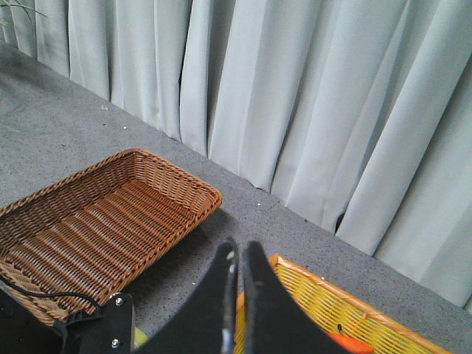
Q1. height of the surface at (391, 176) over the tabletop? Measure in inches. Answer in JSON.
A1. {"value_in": 7.0}

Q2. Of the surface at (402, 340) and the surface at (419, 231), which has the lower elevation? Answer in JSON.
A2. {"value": "surface at (402, 340)"}

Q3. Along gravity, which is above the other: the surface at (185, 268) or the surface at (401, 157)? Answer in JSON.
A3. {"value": "surface at (401, 157)"}

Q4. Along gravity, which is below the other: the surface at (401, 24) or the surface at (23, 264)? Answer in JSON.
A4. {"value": "surface at (23, 264)"}

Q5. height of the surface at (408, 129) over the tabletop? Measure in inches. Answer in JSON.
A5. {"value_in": 10.3}

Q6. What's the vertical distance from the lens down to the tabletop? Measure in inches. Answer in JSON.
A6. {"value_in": 19.3}

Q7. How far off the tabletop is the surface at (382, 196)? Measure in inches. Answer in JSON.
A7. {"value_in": 5.3}

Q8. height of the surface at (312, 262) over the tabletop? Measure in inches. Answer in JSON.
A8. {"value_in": 0.0}

